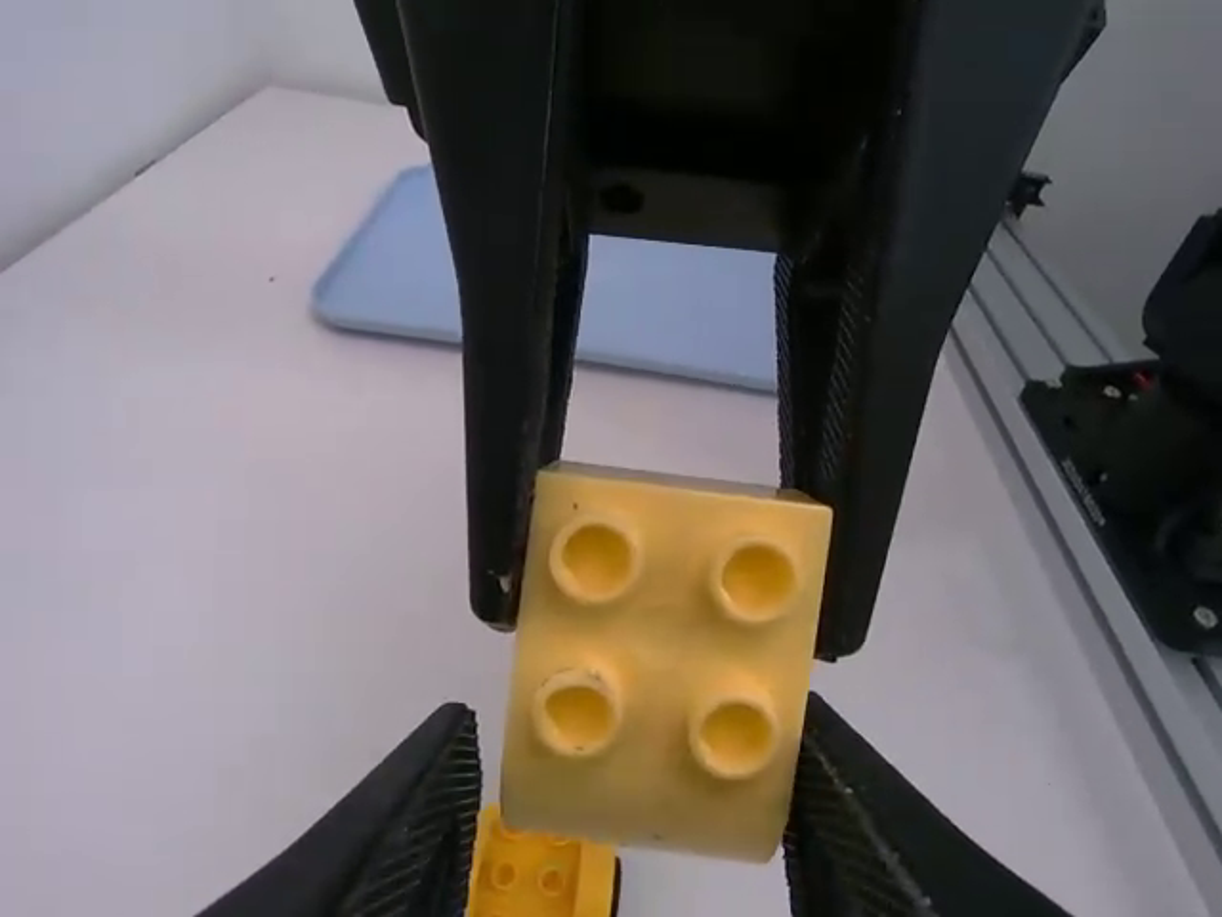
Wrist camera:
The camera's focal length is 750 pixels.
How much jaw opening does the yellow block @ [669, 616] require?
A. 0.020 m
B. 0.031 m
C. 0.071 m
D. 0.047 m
B

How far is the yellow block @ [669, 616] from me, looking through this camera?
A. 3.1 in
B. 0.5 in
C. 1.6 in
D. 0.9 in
A

